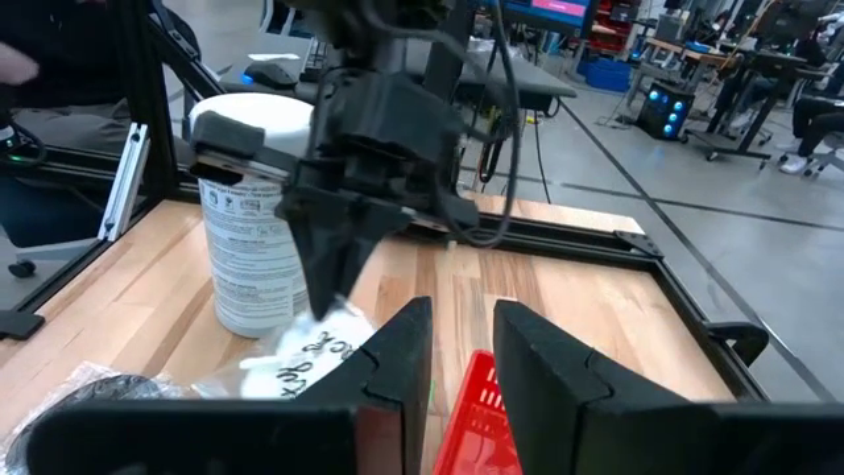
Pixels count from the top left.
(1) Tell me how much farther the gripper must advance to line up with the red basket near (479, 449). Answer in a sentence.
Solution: Ignoring sideways offset, the red basket near (479, 449) is ahead of the fingertips along the tool axis by 18.3 cm.
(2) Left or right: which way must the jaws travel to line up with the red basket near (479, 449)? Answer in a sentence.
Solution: To grasp the red basket near (479, 449), the jaws have to slide right.
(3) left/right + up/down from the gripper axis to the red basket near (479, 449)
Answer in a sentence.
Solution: Aligning the claw with the red basket near (479, 449) in the tool frame takes 3.8 cm right and 24.1 cm down.
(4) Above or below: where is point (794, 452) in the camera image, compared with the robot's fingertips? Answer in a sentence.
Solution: In the camera image, point (794, 452) is below the robot's fingertips.
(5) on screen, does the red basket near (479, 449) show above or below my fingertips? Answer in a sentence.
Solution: The red basket near (479, 449) appears below the fingertips in the 2D image.
